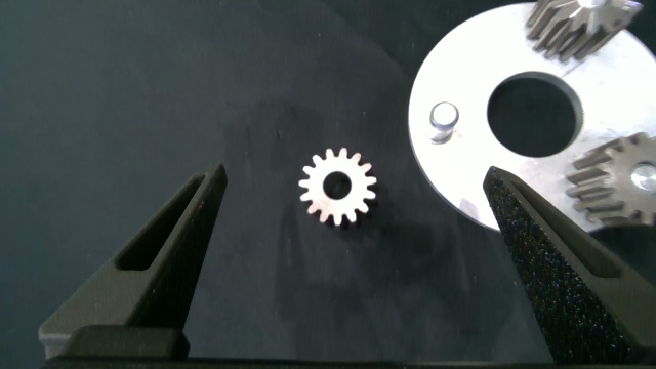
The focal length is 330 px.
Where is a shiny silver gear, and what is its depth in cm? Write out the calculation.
Position in the image: (335, 208)
Endpoints: (336, 156), (340, 224)
Apparent size = √((340 − 336)² + (224 − 156)²) = 68 px
Actual size ≈ 3.7 cm
Depth = focal length × actual size / apparent size = 330 × 3.7 / 68 = 18.0 cm
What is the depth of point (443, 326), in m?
0.18
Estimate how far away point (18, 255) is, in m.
0.23
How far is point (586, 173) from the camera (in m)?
0.16
